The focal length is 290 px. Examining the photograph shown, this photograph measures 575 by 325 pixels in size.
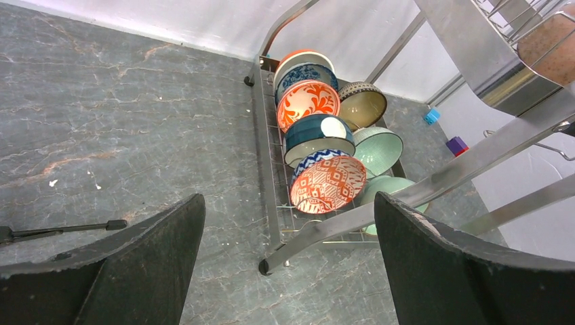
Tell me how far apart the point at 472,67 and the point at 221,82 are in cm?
47.3

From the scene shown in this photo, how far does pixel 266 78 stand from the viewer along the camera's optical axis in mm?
636

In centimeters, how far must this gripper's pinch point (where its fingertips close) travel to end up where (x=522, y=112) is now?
16.9

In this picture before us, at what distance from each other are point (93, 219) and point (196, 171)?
0.147m

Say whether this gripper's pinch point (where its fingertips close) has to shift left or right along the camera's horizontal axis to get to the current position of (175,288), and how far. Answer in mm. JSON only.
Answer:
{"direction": "left", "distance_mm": 42}

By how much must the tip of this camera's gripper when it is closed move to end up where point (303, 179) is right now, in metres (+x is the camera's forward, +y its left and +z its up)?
(0.262, -0.018, -0.004)

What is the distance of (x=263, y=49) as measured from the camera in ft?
1.793

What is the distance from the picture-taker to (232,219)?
438 millimetres

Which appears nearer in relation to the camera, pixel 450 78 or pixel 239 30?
pixel 239 30

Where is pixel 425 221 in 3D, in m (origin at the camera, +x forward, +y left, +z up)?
(0.102, -0.046, -0.020)

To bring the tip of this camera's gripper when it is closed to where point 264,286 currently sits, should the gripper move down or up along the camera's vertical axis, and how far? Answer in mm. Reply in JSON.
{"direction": "down", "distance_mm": 152}

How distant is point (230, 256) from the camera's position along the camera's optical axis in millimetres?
407

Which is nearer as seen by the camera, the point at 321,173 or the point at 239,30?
the point at 321,173

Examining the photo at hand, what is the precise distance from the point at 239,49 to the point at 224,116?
0.207 metres

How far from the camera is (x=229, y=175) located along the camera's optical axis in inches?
18.69

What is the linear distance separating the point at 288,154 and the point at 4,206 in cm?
34.3

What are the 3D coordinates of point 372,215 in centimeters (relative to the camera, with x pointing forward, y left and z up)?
(28.9, -7.9, -5.2)

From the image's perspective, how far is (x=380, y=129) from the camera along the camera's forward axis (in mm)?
503

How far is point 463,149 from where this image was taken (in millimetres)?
816

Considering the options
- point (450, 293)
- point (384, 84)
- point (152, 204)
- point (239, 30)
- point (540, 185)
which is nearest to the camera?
point (450, 293)

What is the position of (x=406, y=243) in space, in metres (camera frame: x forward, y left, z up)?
(0.106, -0.041, -0.029)

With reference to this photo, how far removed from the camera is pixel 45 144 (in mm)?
377

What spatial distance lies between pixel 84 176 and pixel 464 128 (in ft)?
3.080

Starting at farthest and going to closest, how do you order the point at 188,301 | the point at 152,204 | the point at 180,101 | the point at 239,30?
the point at 239,30 > the point at 180,101 > the point at 152,204 > the point at 188,301

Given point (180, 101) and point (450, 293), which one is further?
point (180, 101)

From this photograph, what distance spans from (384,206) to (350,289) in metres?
0.379

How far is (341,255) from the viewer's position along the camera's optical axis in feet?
1.601
